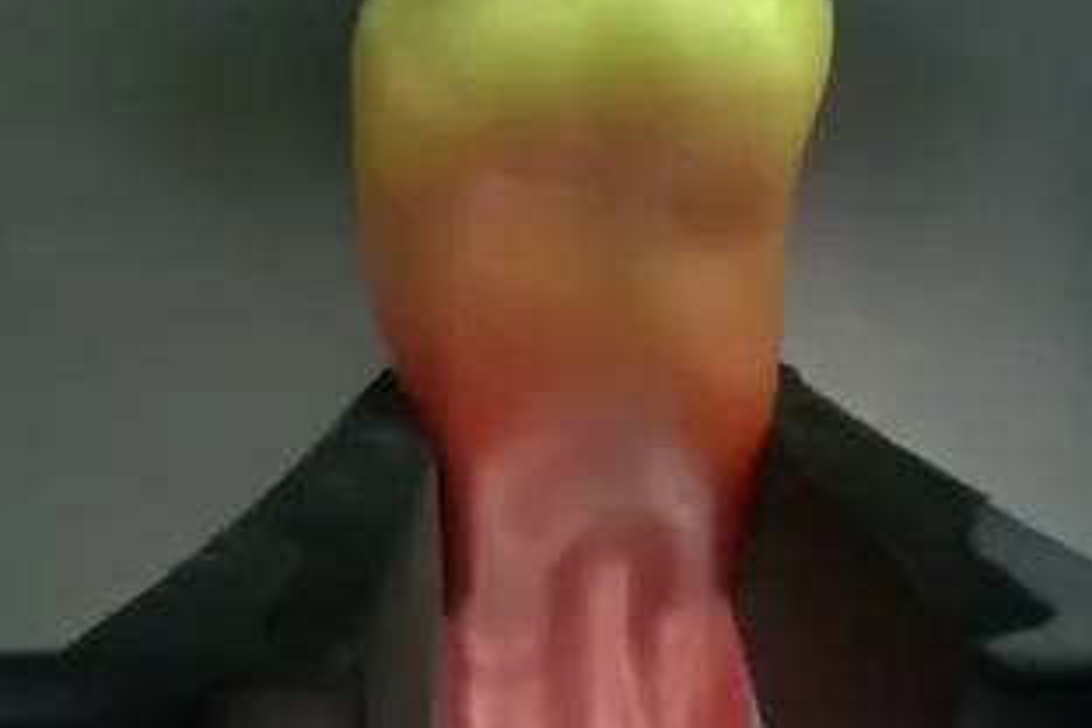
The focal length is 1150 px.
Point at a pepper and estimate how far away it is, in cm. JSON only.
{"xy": [593, 29], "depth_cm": 8.0}
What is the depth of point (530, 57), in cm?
8.0
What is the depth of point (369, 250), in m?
0.09
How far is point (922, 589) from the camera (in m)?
0.07
